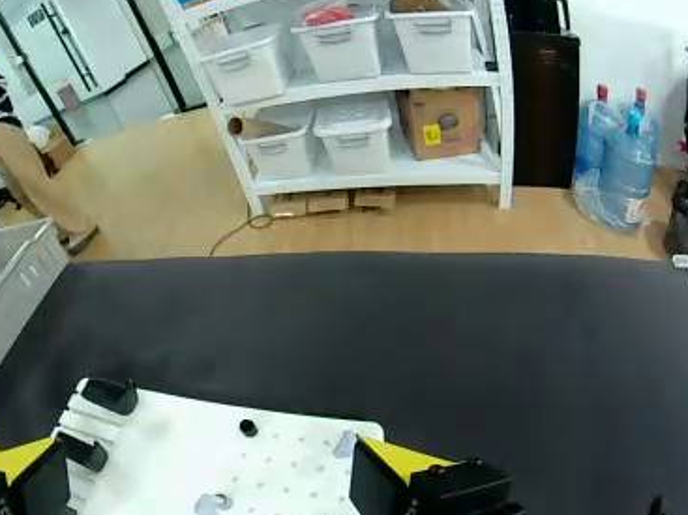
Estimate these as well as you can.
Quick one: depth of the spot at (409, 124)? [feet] 5.3 ft.
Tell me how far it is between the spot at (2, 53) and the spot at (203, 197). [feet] 11.2 ft.
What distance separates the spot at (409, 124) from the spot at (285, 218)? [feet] 2.3 ft.
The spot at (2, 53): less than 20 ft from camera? Yes.
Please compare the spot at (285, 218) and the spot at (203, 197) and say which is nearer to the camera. The spot at (285, 218).
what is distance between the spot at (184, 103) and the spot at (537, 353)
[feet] 12.3 ft.
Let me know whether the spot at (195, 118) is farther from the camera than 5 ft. Yes.
